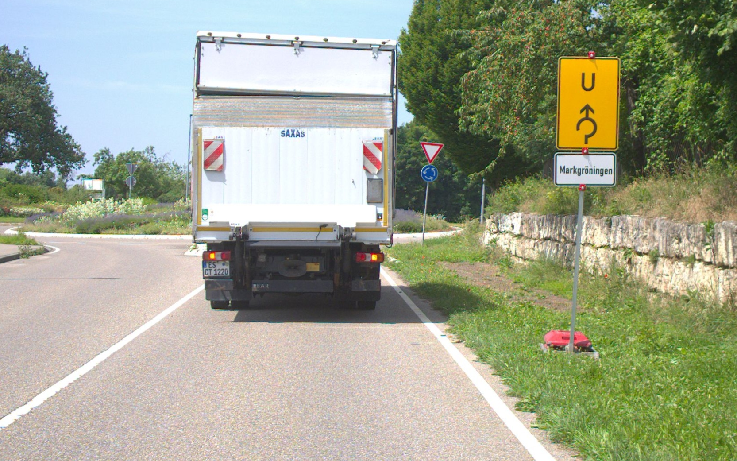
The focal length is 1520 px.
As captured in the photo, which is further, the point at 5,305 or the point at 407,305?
the point at 407,305

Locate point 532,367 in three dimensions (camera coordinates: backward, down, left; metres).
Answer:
(-13.72, 1.23, -1.48)

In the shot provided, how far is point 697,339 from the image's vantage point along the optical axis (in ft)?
53.2

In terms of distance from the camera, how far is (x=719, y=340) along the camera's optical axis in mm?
15803

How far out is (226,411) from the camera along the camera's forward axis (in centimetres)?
1132

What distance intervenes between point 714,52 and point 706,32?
33.4 inches

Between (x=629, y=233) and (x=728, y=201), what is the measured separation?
13.9ft

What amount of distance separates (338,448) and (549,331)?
7912 millimetres

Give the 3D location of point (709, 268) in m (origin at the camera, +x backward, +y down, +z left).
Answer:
(-19.66, 0.48, -4.41)

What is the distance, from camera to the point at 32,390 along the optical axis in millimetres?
12386

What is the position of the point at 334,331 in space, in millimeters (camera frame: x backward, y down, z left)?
(-18269, 1206, 410)

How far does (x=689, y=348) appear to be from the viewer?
51.2 ft

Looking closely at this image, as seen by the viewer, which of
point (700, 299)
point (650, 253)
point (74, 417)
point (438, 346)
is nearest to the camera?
point (74, 417)

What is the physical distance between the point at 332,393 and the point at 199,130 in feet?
22.6

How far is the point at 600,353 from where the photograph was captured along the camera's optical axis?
49.7 feet

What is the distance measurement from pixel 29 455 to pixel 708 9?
1306 centimetres

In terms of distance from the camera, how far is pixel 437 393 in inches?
494

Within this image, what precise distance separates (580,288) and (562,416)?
1611 cm

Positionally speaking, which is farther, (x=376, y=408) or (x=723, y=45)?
(x=723, y=45)

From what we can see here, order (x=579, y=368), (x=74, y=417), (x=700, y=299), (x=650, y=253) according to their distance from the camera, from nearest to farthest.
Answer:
(x=74, y=417)
(x=579, y=368)
(x=700, y=299)
(x=650, y=253)

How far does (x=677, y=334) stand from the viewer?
17290 mm

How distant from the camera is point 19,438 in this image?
32.6 ft

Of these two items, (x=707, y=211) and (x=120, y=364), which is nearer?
(x=120, y=364)
